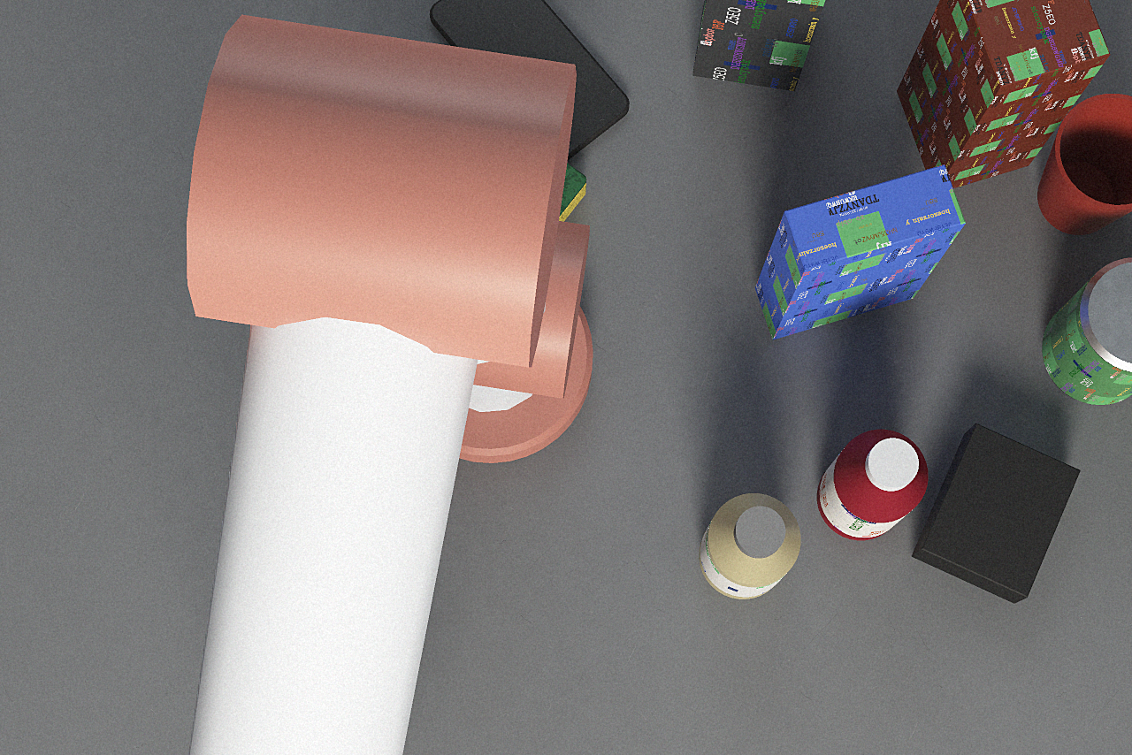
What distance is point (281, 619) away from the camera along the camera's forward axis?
2.337 feet

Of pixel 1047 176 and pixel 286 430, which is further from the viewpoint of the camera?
pixel 1047 176

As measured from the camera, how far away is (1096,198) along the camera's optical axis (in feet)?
4.608

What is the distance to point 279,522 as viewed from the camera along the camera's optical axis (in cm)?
70.2

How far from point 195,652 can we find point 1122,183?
0.690 metres

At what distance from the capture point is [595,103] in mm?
1411

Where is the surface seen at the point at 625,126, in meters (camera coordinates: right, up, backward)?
(0.041, 0.172, -1.417)

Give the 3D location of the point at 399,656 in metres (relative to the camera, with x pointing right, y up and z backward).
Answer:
(-0.059, -0.099, -0.735)

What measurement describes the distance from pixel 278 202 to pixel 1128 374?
77.4cm

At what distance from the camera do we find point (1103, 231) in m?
1.404

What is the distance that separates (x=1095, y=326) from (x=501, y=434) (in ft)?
1.244

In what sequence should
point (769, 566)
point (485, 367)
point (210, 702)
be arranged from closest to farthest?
1. point (210, 702)
2. point (485, 367)
3. point (769, 566)

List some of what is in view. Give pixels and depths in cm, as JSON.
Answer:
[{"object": "bottle", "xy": [872, 484], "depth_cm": 124.4}]

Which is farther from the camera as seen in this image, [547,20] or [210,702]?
[547,20]

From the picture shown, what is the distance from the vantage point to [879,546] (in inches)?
53.46

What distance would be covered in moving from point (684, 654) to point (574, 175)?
1.064 feet

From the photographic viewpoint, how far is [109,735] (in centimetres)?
132.9

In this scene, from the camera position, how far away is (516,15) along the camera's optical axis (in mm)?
1424
